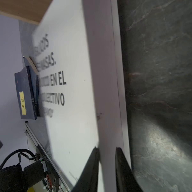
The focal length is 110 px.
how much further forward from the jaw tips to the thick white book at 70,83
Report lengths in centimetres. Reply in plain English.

The fingertips would draw even with the thick white book at 70,83 after a forward move of 4.6cm.

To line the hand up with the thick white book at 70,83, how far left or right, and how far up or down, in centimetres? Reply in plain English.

To center the thick white book at 70,83 on the tool axis, the gripper moves 3.7cm left and 4.4cm up.

